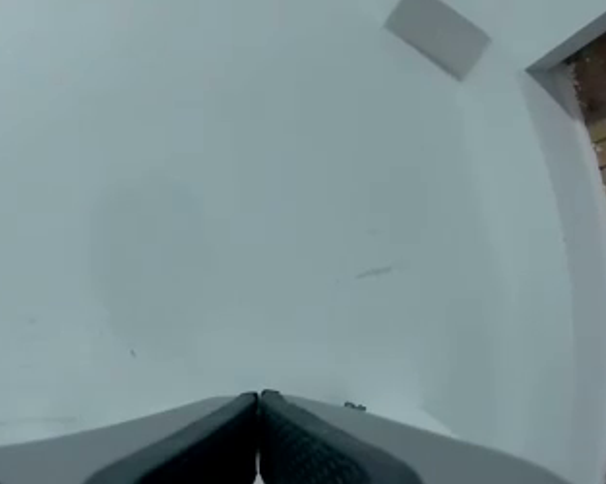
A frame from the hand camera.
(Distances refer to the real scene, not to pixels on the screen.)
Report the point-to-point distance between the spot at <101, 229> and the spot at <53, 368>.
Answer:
285 mm
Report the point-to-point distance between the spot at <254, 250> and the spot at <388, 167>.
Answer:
313 mm
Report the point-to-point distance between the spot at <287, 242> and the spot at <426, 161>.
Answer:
347 mm
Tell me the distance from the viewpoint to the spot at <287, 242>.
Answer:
519 mm
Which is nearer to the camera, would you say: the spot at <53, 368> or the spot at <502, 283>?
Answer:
the spot at <53, 368>
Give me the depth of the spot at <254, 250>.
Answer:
506 mm
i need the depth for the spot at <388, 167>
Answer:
576 mm
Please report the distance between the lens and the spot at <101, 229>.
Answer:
451 mm
